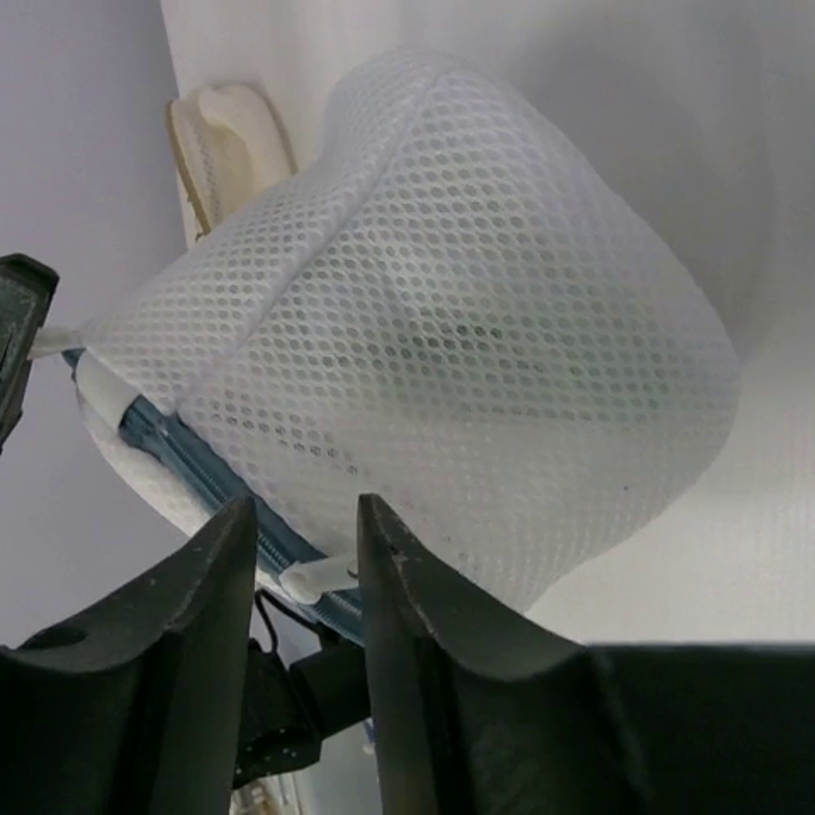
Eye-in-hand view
Side offset from my fingertips to the bag at column 459, row 323? In mm, please. Number only. Use signs: + is left.
=> -39
Advance the TCP 10mm along its approach direction: would it remain short of the blue zipper at column 162, row 433? Return a boolean.
=> true
Follow the gripper's pointing line: does it get within 20mm of the blue zipper at column 162, row 433? Return a boolean.
=> false
Along the gripper's forward direction, how far do the fingertips have left to the bag at column 459, row 323? In mm, please. Number only.
=> 47
